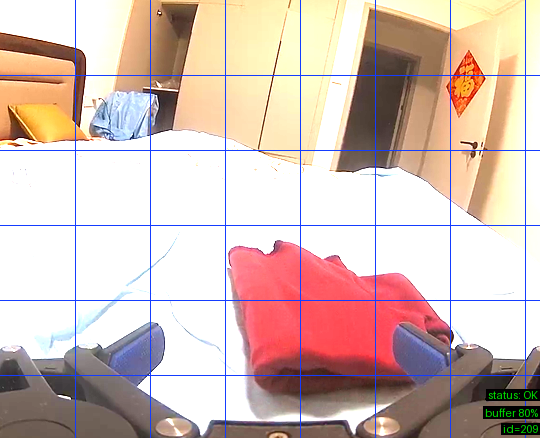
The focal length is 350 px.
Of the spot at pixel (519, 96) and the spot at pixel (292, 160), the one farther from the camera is the spot at pixel (292, 160).
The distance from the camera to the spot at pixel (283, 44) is 2.90 m.
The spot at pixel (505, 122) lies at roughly 2.33 m from the camera.
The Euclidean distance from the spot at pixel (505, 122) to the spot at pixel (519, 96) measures 0.27 m.
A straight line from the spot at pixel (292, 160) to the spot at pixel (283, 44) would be 1.08 m long.
